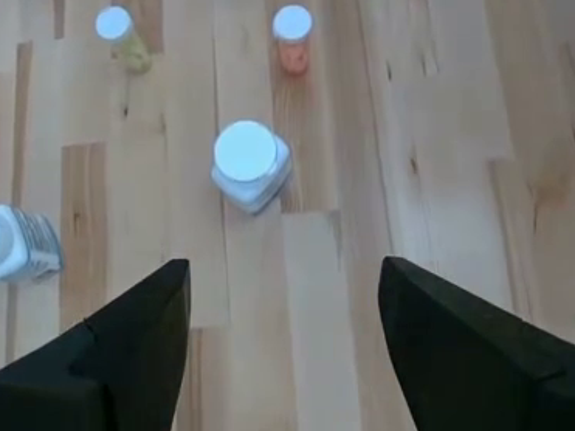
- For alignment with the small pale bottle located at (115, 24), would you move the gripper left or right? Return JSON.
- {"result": "left"}
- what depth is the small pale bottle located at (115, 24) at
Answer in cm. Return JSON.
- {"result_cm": 37}
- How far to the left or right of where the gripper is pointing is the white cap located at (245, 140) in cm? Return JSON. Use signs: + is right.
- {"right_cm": -1}
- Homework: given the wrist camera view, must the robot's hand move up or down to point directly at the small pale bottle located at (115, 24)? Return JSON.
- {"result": "up"}
